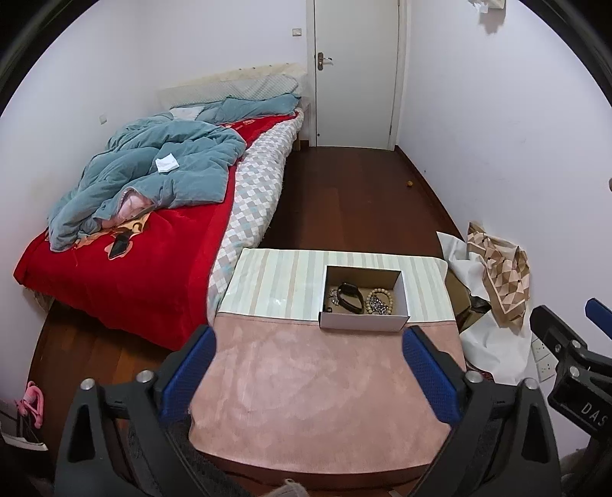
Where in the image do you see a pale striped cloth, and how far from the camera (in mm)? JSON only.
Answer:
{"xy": [283, 283], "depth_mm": 576}

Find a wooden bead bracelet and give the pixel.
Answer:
(379, 298)

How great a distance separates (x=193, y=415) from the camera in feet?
1.144

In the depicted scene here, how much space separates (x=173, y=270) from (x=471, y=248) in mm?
1198

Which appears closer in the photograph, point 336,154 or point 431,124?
point 431,124

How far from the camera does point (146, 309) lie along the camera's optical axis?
54.5cm

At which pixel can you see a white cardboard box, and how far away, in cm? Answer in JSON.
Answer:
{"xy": [363, 323], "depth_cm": 46.0}

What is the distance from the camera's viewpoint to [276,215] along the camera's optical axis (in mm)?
1505

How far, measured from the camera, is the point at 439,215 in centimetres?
150.1

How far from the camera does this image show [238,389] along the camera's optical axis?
39.8 cm

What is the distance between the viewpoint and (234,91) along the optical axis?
5.751ft

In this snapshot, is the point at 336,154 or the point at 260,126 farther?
the point at 336,154

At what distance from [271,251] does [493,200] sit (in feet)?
3.633

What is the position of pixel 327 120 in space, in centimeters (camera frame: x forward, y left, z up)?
(211.6, -20.9, 144.2)

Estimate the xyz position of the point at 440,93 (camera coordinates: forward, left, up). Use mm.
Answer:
(1173, -957, 1202)

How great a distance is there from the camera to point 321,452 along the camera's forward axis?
1.028 feet

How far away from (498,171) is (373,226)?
0.841m

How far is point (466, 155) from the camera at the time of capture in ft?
3.491

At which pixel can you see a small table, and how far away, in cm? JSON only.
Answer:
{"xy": [321, 386], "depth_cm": 40.6}

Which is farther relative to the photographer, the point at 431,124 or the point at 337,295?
the point at 431,124

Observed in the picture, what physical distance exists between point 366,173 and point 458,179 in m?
0.870

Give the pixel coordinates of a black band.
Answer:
[350,296]
